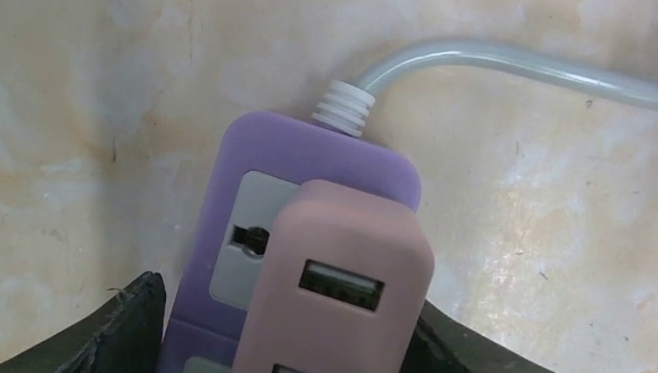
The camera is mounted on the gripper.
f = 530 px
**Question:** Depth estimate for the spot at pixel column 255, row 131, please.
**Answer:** Approximately 12.4 centimetres

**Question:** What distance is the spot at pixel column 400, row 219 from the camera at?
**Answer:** Approximately 9.3 centimetres

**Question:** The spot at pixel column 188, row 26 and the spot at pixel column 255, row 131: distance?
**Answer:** Approximately 4.9 centimetres

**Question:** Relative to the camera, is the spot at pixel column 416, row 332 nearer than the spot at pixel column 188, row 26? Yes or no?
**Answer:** Yes

